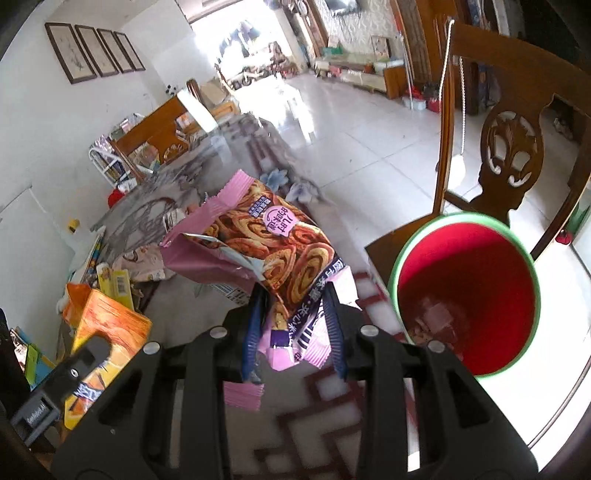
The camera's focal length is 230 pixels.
Q1. Give me the range from the camera to point (194, 71).
A1. From where the picture was taken, point (194, 71) is about 272.7 cm away.

Q2. Which one is closer up, point (226, 234) or point (183, 169)?
A2. Depth-wise, of point (226, 234) and point (183, 169), the nearer is point (226, 234).

Q3. Please identify which of point (118, 225) and point (155, 137) is nearest the camera.
A3. Of point (155, 137) and point (118, 225), the one nearer the lens is point (118, 225).

Q4. Is point (358, 224) further away from the camera than point (238, 140)?
A4. Yes.

Q5. What is the distance between point (155, 137) and point (118, 225), measured point to point?
A5. Point (118, 225) lies at a distance from point (155, 137) of about 36.3 cm.

